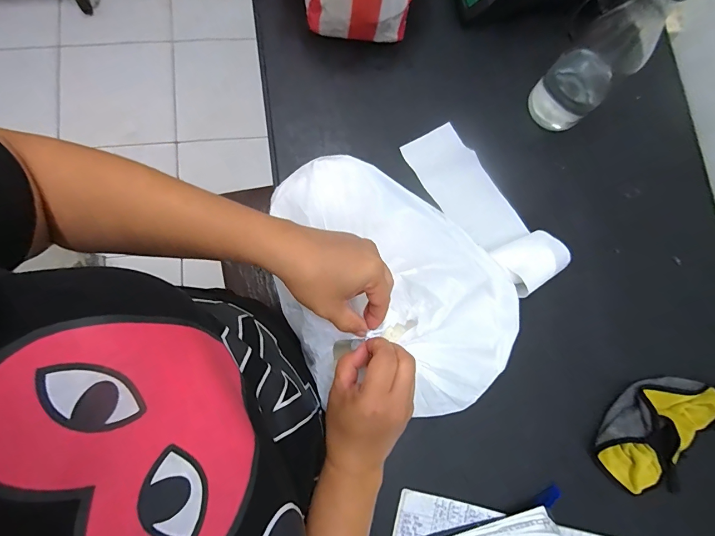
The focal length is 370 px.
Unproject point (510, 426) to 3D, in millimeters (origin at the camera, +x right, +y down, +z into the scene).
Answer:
(231, 238, 561)

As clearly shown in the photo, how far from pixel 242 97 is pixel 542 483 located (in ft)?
4.74

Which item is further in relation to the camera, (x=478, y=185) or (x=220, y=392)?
(x=478, y=185)

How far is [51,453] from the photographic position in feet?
0.52

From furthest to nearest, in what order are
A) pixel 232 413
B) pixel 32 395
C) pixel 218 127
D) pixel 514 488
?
pixel 218 127, pixel 514 488, pixel 232 413, pixel 32 395

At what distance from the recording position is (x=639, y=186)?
0.63 meters

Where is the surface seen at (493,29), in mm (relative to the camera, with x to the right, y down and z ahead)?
(235, -411, 641)

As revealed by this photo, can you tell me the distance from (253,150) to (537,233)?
109.9 centimetres

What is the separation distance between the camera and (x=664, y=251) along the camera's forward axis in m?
0.63

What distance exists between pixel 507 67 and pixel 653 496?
0.72m

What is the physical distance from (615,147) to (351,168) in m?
0.49

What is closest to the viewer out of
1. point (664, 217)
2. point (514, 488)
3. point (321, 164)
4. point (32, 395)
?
point (32, 395)

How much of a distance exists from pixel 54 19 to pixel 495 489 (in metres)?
1.94

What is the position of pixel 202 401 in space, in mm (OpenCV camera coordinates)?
(-87, 75, 209)

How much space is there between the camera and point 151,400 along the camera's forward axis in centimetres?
19.1

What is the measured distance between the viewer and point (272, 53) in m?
0.64

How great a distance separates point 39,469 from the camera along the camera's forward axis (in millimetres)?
153

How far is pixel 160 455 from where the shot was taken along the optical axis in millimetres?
186

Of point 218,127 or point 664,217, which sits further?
point 218,127

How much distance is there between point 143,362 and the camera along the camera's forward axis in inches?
7.63

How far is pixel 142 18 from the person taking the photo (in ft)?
4.48

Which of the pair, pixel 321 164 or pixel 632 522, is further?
pixel 632 522

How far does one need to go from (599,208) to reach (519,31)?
0.33 m
